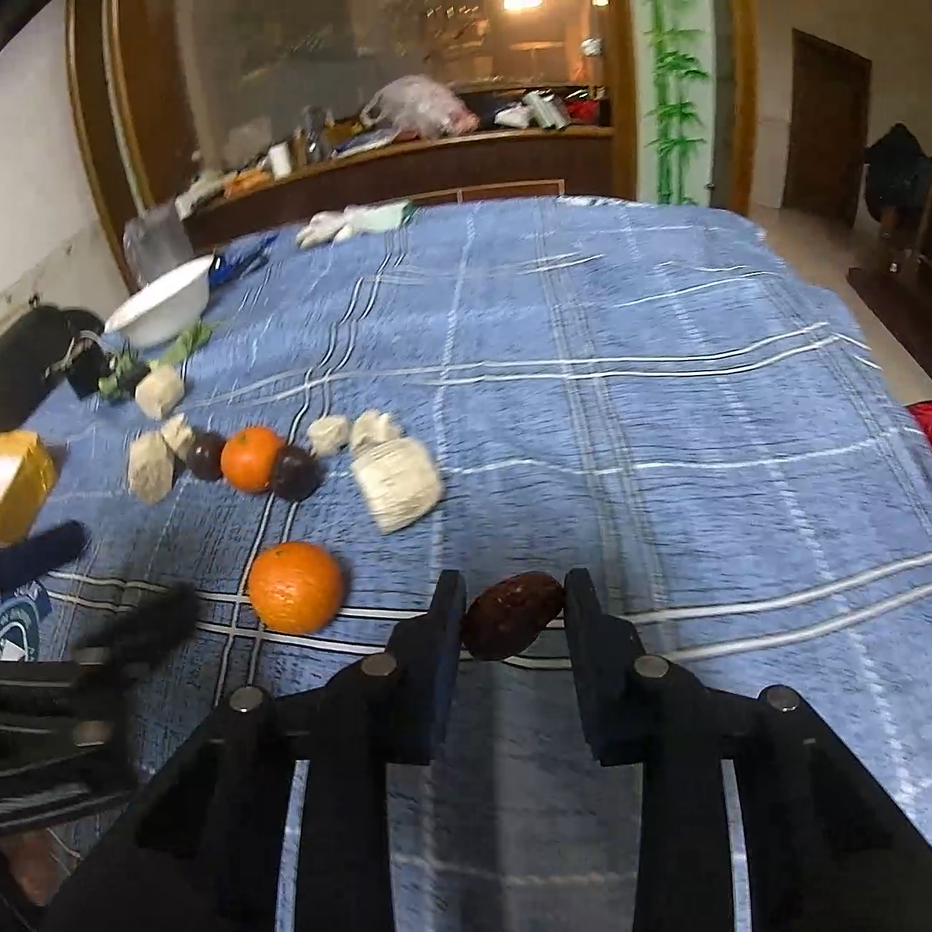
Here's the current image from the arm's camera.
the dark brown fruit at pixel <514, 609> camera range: 0.116m.
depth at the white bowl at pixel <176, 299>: 0.329m.
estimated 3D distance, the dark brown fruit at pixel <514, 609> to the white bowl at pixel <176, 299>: 0.456m.
